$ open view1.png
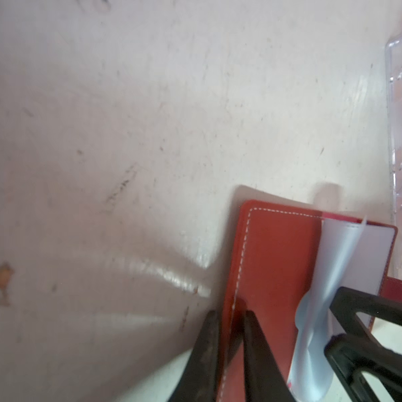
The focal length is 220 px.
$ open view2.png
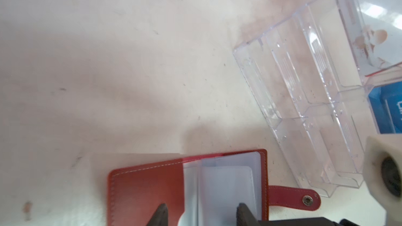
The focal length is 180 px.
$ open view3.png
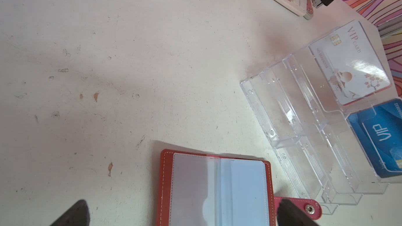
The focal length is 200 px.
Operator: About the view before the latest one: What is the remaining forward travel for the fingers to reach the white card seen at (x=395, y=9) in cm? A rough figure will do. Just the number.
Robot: 11
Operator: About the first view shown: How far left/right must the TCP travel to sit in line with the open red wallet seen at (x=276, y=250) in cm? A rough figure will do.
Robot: 2 to the right
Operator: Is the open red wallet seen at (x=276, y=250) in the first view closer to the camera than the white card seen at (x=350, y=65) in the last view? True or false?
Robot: True.
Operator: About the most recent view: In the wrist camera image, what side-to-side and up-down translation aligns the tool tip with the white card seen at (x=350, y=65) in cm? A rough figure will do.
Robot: 21 to the right, 1 up
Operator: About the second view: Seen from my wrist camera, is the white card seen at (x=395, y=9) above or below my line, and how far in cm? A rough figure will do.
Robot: 9 up
